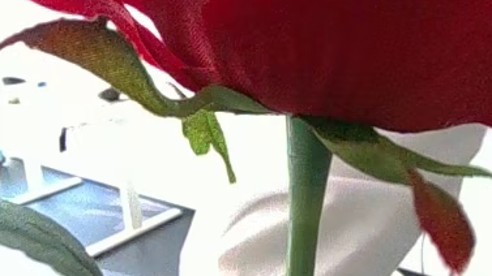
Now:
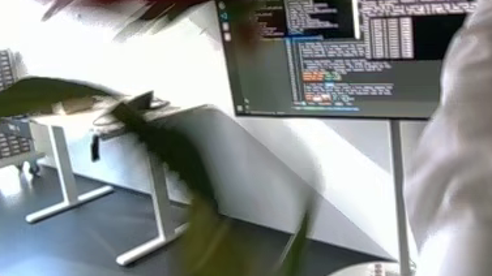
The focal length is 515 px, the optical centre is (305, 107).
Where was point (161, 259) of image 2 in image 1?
[128, 252]
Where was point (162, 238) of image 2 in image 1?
[130, 231]
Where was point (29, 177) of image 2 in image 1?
out of view
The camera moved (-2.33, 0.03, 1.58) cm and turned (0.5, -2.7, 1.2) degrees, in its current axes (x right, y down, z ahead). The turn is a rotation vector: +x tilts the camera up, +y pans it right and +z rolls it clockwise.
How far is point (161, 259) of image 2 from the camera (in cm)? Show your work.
Same point in image 1: (128, 252)
Lens distortion: small
Corrected for the turn = (128, 252) rotated by (-0.5, 2.7, -1.2) degrees = (157, 258)
Disparity in x = 157 − 161 = -4 px, too small to triangulate
Estimated depth ≈ 261.3 cm
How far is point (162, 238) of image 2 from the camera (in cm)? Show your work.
Same point in image 1: (130, 231)
Lens distortion: small
Corrected for the turn = (130, 231) rotated by (-0.5, 2.7, -1.2) degrees = (159, 237)
Disparity in x = 159 − 162 = -3 px, too small to triangulate
Estimated depth ≈ 275.1 cm
